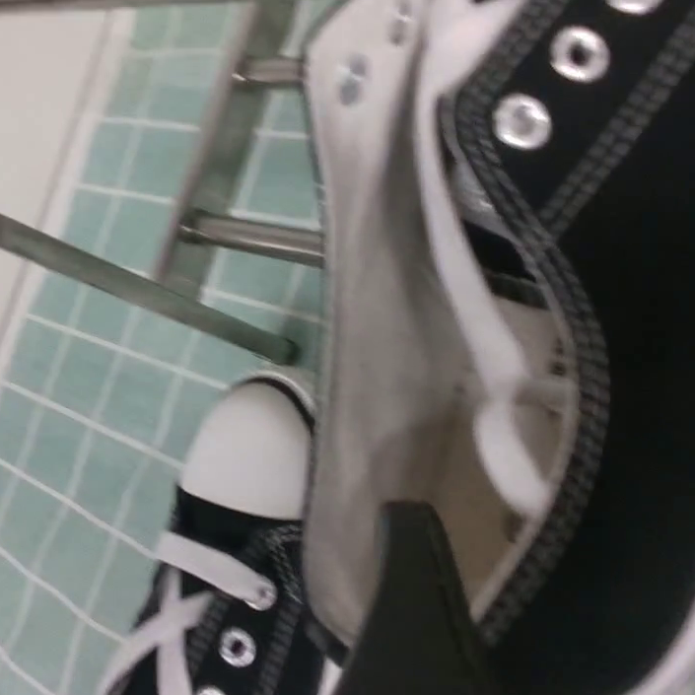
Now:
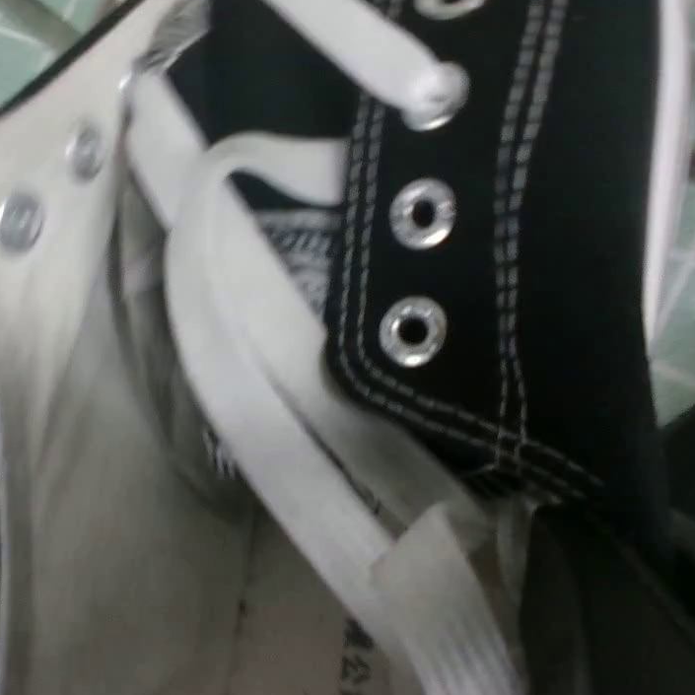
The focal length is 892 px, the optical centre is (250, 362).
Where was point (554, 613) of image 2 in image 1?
on the gripper
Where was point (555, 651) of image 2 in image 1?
on the gripper
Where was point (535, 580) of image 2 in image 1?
on the gripper
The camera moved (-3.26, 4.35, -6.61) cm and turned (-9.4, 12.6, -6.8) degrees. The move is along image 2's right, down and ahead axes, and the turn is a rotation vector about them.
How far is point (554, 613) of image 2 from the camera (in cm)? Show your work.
Same point in image 1: it moves with the camera, so can't triangulate
Depth by eye ≈ 8.8 cm
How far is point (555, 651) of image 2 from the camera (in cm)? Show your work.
Same point in image 1: it moves with the camera, so can't triangulate
Depth by eye ≈ 8.4 cm
